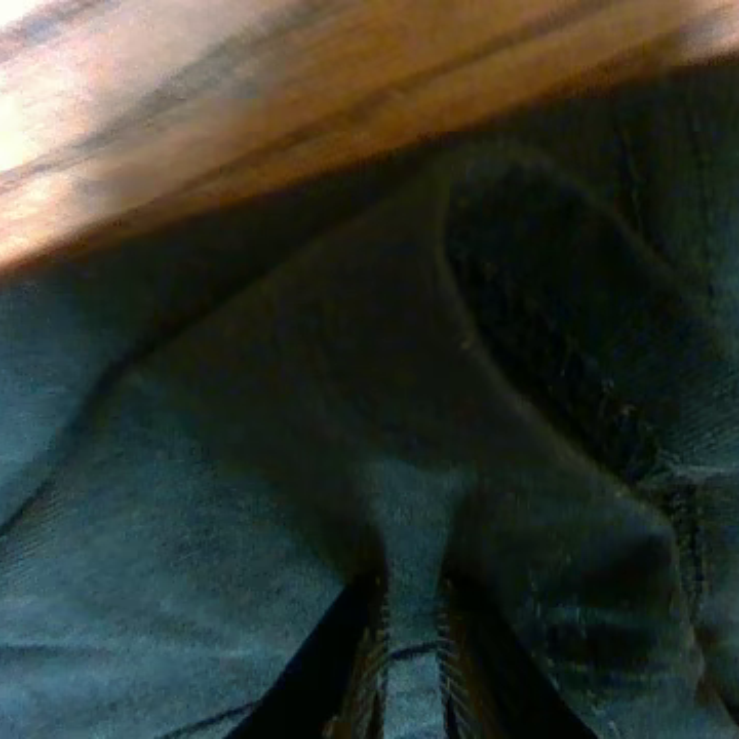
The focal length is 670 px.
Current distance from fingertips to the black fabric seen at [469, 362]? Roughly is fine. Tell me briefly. About 38 mm from the black fabric seen at [469, 362].
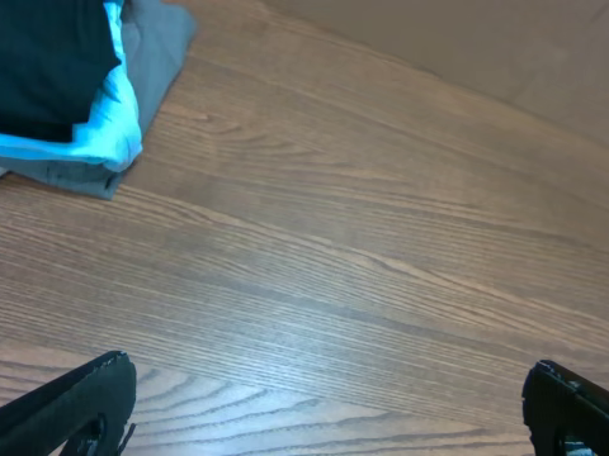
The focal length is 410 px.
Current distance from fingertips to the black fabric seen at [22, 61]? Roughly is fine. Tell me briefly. About 327 mm from the black fabric seen at [22, 61].
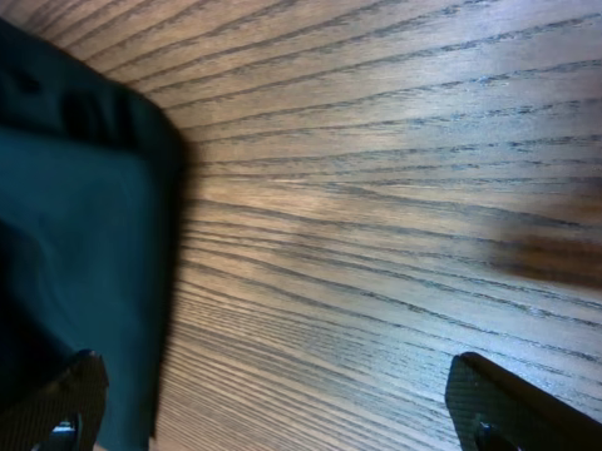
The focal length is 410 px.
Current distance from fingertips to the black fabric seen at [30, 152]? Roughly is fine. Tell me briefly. About 155 mm from the black fabric.
